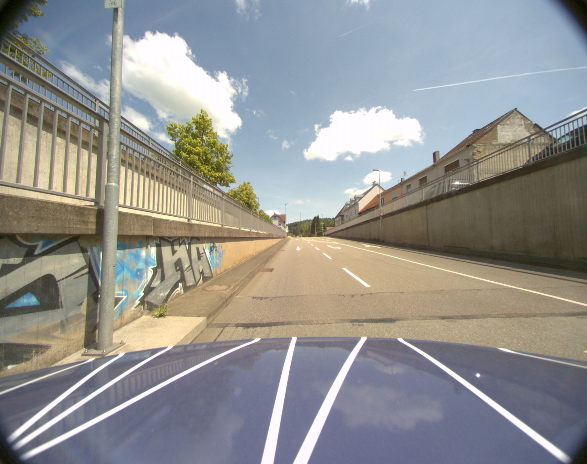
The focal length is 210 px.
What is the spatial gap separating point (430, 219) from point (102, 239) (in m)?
17.8

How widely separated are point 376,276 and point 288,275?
3.25 metres

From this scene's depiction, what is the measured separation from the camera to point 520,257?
352 inches

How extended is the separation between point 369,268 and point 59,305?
872cm

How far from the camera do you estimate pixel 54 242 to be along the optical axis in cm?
217

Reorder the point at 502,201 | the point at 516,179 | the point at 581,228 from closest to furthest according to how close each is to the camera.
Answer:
1. the point at 581,228
2. the point at 516,179
3. the point at 502,201

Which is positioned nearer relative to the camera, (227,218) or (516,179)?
(227,218)

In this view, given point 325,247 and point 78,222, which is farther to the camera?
point 325,247

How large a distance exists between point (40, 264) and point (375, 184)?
58.5 metres

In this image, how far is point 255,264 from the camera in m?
10.4

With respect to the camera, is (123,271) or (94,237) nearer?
(94,237)

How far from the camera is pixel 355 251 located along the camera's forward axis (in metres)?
15.6

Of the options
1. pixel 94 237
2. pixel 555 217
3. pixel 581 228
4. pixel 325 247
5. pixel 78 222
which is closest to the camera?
pixel 78 222

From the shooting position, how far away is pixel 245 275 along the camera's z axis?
25.4 feet

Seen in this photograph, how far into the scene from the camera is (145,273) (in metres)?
3.62

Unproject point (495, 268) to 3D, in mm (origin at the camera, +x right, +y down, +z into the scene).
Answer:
(7774, 1303, 7973)

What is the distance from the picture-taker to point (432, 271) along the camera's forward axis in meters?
7.62

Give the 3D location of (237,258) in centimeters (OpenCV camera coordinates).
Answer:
(-258, 110, 932)

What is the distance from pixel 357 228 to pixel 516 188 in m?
24.0

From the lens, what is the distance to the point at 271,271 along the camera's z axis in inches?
359

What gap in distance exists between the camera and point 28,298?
2065 millimetres

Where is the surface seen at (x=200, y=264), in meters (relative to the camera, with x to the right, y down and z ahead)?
(-2.60, 0.85, 5.70)

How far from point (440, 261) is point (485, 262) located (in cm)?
167
